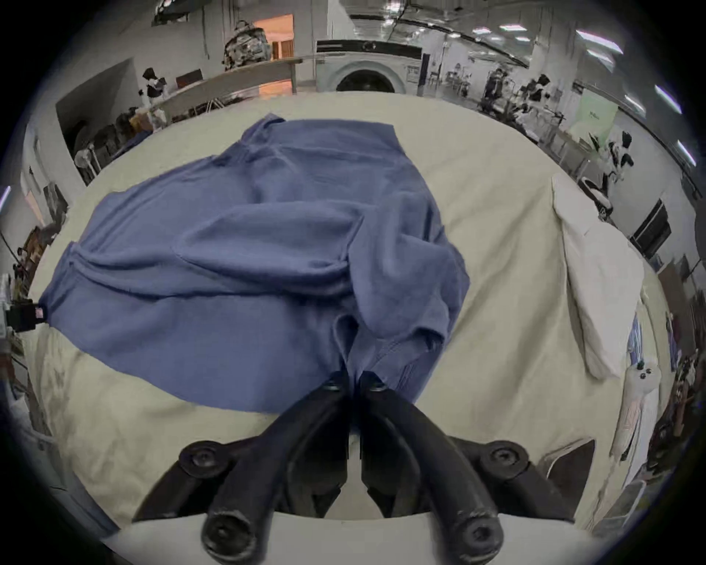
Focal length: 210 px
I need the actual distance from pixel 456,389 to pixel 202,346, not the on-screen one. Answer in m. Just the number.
0.217
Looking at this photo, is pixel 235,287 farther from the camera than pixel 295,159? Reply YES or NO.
NO.
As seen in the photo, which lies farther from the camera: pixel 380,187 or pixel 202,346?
pixel 380,187
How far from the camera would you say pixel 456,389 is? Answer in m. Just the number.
0.107
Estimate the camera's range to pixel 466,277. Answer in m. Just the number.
0.143
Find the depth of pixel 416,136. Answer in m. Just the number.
0.271
